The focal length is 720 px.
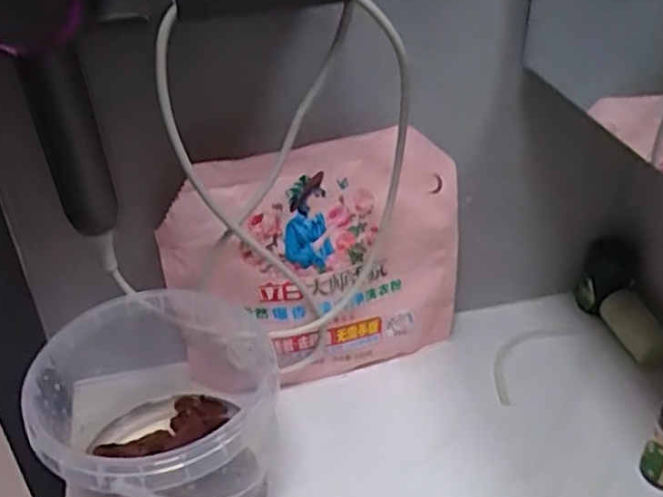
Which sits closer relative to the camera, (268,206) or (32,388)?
(32,388)

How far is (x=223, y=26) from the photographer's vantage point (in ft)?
1.404

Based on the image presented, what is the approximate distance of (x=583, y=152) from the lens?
0.644 m

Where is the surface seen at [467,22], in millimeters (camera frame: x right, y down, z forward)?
(101, -168, 534)

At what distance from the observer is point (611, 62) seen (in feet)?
1.948

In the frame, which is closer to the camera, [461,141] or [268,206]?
[268,206]

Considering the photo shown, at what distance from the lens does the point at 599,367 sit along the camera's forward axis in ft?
2.163

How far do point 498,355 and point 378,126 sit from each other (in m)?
0.255

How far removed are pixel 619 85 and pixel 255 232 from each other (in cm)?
33.0

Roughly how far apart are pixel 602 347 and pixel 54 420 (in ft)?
1.591

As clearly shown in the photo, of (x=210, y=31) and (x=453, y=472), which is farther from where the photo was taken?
(x=453, y=472)

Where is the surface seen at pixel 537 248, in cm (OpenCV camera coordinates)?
(20.0, 0.0, 70.0)

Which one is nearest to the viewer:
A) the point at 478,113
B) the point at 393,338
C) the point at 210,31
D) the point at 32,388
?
the point at 210,31

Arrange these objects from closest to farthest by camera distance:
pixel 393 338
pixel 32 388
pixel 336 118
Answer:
pixel 32 388
pixel 336 118
pixel 393 338

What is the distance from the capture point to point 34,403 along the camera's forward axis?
1.533ft

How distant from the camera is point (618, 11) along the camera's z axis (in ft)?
1.874

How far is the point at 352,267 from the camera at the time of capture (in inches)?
23.25

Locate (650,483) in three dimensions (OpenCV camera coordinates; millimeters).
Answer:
(244, 180, 553)

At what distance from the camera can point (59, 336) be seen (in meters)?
0.514

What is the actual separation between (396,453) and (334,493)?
0.064 meters

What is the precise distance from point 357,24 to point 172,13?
11.7 cm

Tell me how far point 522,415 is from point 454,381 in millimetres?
65

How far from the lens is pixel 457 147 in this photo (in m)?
0.600
